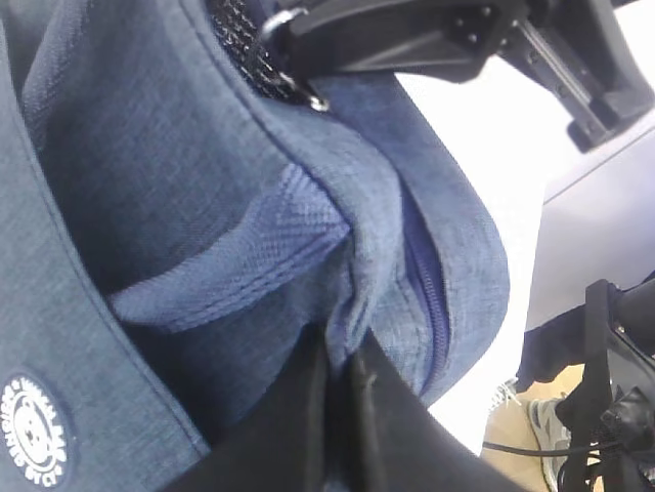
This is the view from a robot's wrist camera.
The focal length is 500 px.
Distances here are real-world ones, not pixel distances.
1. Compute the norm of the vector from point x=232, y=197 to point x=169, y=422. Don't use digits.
Two inches
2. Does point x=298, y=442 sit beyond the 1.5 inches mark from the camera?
Yes
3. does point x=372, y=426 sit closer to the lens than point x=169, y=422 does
Yes
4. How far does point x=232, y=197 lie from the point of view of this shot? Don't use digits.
Five inches
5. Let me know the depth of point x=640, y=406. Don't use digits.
Twenty inches
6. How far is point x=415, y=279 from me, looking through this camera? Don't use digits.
Five inches
